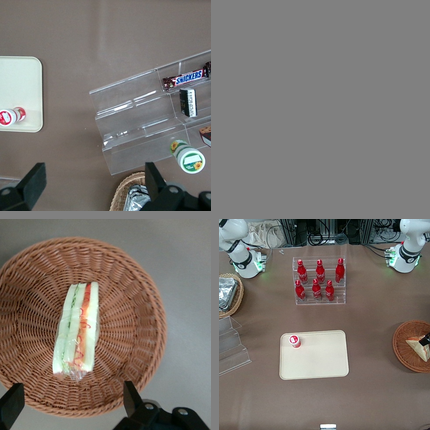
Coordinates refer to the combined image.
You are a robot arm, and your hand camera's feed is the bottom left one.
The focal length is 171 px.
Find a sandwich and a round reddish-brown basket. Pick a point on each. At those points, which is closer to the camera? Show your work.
Sandwich: pixel (77, 329), depth ~ 22.4 cm
Round reddish-brown basket: pixel (9, 298), depth ~ 27.8 cm
Compare the depths: 22.4 < 27.8
Closer: sandwich
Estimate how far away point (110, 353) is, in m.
0.318
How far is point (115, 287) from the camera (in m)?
0.296
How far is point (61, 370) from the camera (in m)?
0.200
